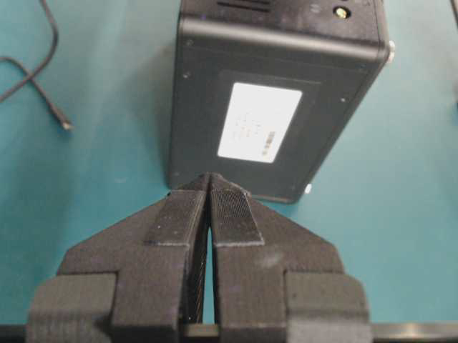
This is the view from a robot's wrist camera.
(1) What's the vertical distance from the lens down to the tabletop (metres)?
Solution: Approximately 0.365 metres.
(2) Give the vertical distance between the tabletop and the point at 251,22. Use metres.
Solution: Approximately 0.197 metres.
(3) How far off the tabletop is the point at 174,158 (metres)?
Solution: Approximately 0.063 metres.
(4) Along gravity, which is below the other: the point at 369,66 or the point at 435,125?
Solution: The point at 435,125.
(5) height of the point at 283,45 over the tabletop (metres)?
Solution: Approximately 0.190 metres.
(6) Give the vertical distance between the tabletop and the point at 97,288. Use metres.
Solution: Approximately 0.295 metres.
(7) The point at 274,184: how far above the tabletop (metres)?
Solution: Approximately 0.038 metres.
